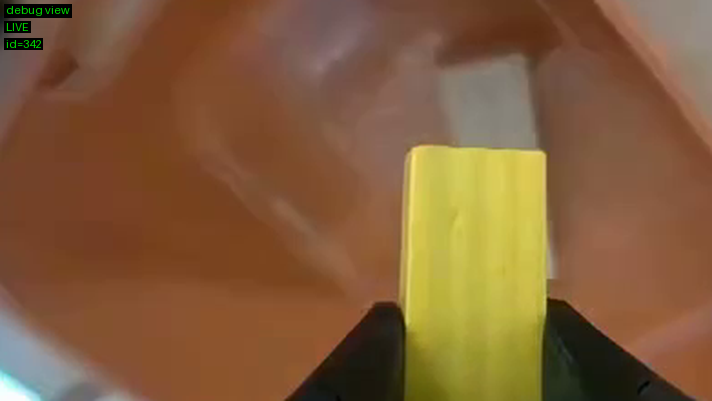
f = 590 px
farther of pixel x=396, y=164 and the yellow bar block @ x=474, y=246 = pixel x=396, y=164
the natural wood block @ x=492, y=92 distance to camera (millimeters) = 175
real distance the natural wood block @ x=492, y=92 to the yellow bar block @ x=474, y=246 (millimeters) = 93
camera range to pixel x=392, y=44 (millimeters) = 175
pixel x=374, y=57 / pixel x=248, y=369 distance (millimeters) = 105
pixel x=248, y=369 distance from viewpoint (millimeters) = 189
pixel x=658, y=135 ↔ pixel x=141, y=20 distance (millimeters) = 161
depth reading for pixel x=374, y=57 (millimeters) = 179
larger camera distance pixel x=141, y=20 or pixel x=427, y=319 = pixel x=141, y=20
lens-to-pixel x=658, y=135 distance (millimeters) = 171
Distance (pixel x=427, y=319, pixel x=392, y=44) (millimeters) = 104
